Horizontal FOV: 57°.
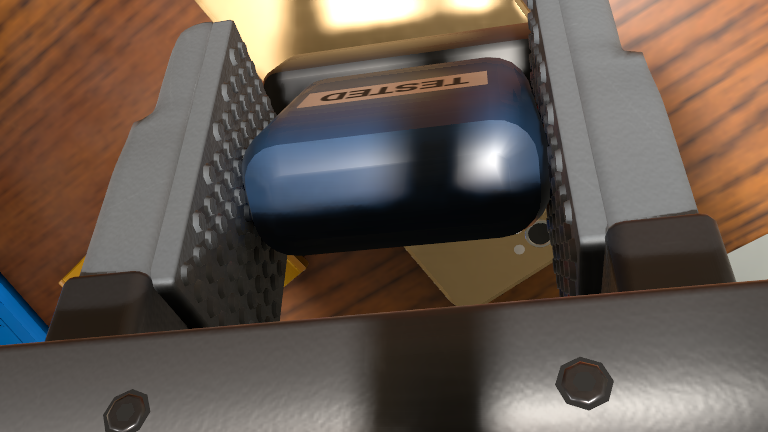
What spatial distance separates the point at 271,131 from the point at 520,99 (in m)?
0.038

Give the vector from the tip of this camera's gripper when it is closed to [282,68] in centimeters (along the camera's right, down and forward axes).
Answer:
(-2.3, -0.6, 1.6)

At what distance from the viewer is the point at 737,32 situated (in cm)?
20.7

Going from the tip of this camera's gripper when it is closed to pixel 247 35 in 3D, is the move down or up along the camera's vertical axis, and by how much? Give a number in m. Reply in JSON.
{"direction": "up", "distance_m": 0.031}

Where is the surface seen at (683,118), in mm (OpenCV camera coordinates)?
(92, -30, 218)

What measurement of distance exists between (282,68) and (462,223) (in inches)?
2.33

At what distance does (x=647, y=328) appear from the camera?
0.209 feet

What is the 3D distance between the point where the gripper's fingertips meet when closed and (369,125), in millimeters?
26

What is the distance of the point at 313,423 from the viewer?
0.212 ft

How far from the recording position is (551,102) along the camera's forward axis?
95 millimetres

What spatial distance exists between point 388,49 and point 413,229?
53 millimetres

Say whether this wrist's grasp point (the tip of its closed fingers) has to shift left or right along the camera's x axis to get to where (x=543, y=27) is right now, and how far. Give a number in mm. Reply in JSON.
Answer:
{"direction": "right", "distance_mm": 20}

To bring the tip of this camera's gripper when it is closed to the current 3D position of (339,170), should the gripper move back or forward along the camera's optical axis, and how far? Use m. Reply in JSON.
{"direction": "back", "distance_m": 0.024}

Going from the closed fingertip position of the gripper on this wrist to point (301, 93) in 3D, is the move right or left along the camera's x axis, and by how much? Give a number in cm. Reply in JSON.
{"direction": "left", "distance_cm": 1.8}

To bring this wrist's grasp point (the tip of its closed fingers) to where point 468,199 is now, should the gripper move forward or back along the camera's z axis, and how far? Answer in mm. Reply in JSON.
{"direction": "back", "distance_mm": 25}

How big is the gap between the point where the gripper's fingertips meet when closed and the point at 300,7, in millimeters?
97

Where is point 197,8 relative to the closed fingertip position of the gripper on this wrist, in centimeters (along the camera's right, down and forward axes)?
(-6.1, -4.0, 9.3)

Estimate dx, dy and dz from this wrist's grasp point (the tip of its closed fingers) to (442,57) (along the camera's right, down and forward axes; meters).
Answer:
(0.009, -0.006, 0.009)

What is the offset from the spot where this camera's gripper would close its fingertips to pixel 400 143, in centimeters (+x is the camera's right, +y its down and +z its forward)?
(0.0, 1.4, -2.6)

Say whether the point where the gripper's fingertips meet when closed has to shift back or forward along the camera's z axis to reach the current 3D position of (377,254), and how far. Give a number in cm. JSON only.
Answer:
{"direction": "forward", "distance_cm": 11.8}
